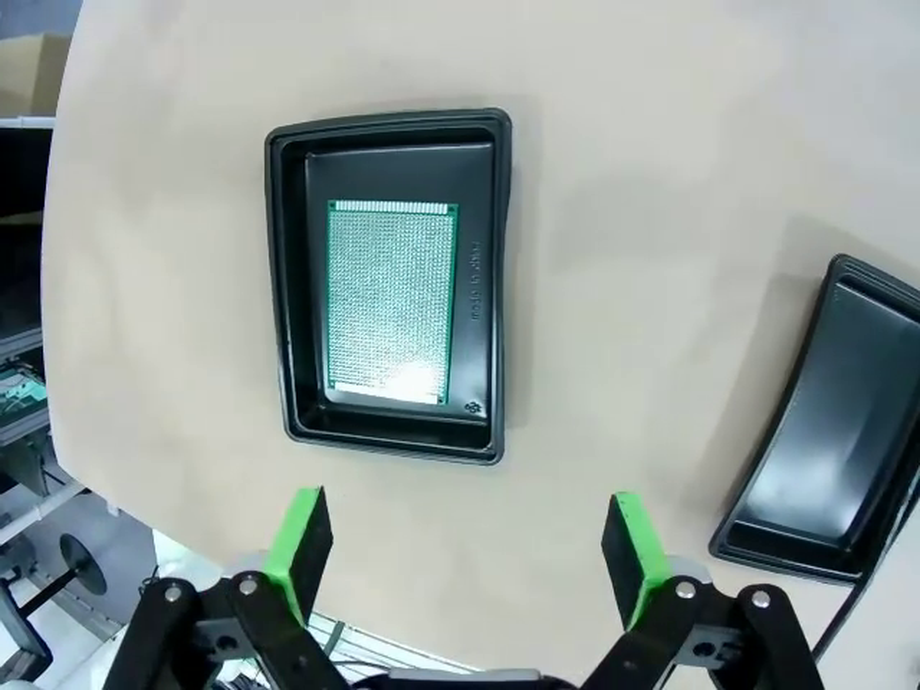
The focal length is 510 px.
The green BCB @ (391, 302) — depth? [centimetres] 30.1
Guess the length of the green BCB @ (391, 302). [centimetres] 11.7
